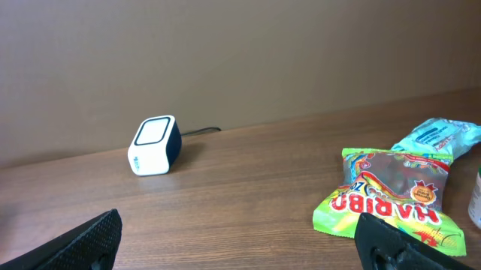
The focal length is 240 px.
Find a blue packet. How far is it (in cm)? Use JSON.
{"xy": [440, 135], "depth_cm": 36.2}
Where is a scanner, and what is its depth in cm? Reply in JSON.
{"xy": [155, 145], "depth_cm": 50.3}
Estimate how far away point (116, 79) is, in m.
0.61
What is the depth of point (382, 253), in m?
0.08
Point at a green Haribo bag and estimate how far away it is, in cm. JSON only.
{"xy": [391, 196], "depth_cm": 29.2}
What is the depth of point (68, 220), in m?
0.44
